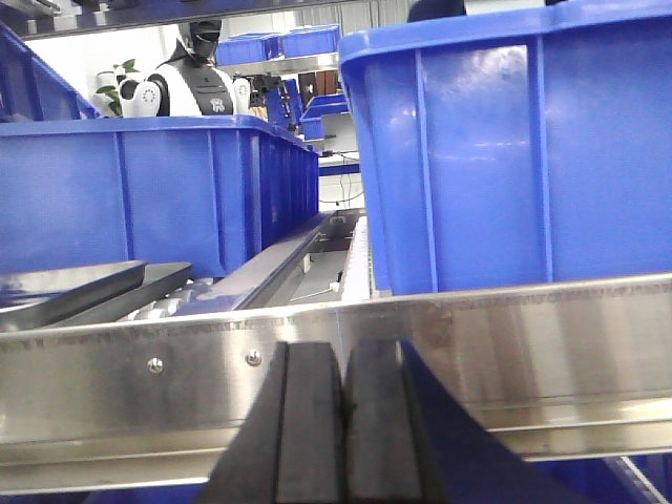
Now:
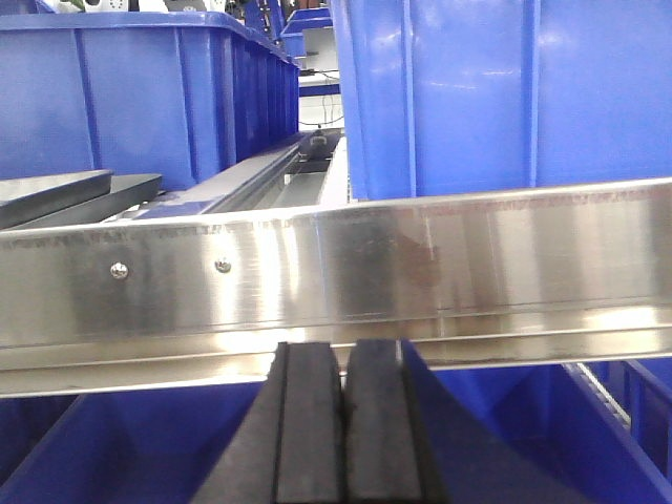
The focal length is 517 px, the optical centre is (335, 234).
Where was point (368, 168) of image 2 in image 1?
[390, 262]
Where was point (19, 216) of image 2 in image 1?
[60, 311]
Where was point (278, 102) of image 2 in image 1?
[300, 188]
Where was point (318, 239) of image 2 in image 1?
[345, 333]
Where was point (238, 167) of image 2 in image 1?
[264, 255]
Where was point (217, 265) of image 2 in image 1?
[248, 359]
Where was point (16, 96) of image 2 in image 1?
[59, 191]
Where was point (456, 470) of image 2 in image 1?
on the gripper
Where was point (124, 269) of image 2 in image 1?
[160, 364]
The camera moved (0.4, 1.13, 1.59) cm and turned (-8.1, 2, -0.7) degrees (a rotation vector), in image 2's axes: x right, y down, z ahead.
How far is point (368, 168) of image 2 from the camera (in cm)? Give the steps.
In image 1: (390, 262)
Lens distortion: small
With the camera's turn undone = (390, 262) rotated by (8.1, -2, 0.7) degrees = (372, 189)
Shift in y = 189 − 168 = 21 px
Pixels from centre = 189 − 234 = -45 px
Depth = (focal length × move down − pixels from centre × move ahead) ÷ shift = (517 × 1.13 − (-45) × 1.59) ÷ 21 = (584.21 − (-71.55)) ÷ 21 = 655.76 ÷ 21 = 31.2 cm
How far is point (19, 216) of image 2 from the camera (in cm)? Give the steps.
In image 1: (60, 311)
Lens distortion: small
With the camera's turn undone = (60, 311) rotated by (8.1, -2, 0.7) degrees = (39, 235)
Shift in x = 39 − 19 = 20 px
Pixels from centre = 39 − 335 = -296 px
Depth = (focal length × move right − pixels from centre × move ahead) ÷ shift = (517 × 0.4 − (-296) × 1.59) ÷ 20 = (206.8 − (-470.64)) ÷ 20 = 677.44 ÷ 20 = 33.9 cm
